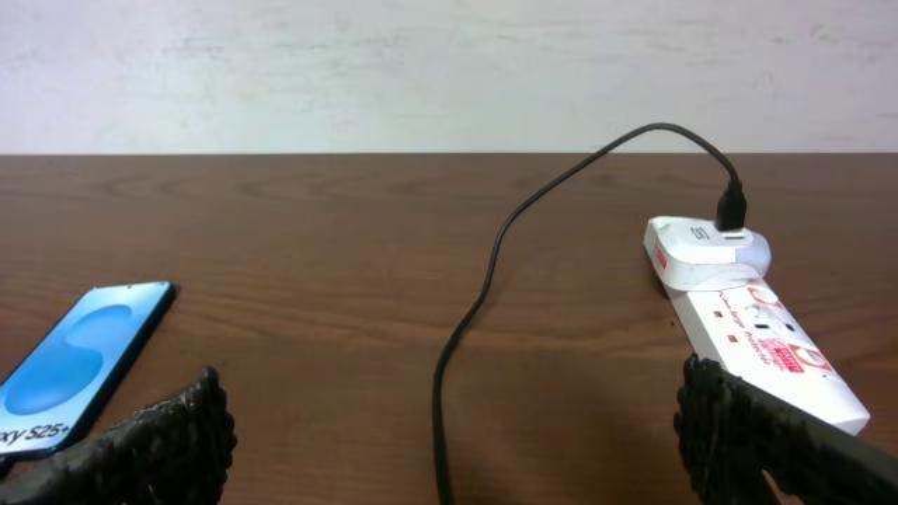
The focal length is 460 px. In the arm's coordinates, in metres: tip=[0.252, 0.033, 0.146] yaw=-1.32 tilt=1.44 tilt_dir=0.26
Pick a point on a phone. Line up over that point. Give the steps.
Phone: pixel (58, 390)
Where the gripper would land: below the image
Error right in the image ≈ -0.260 m
Error up in the image ≈ 0.137 m
Image right, in the arm's axes = (cos(yaw), sin(yaw)) = (cos(-1.32), sin(-1.32)) = (0.248, -0.969)
Image up, in the arm's axes = (-sin(yaw), cos(yaw)) = (0.969, 0.248)
Move = error right × image right + error up × image up = -0.260 × (0.248, -0.969) + 0.137 × (0.969, 0.248) = (0.068, 0.286) m
New position = tip + move = (0.252, 0.033) + (0.068, 0.286) = (0.320, 0.319) m
Length of the move = √(0.068² + 0.286²) = 0.294 m
Lined up to begin with (within 0.02 m)? 0.294 ≥ 0.02, so no
